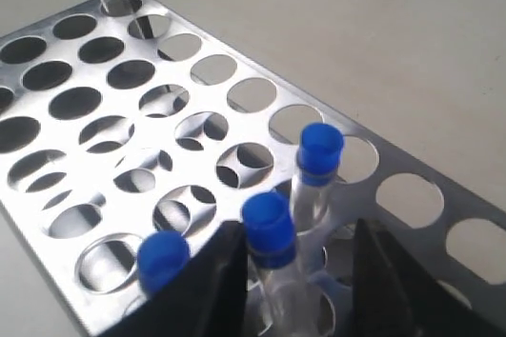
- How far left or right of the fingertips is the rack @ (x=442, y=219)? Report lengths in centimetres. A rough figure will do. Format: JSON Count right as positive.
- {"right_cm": 4}
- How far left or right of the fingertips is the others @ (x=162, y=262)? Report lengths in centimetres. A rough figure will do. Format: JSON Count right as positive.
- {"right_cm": -3}
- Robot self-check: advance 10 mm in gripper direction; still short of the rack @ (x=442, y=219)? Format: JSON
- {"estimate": true}
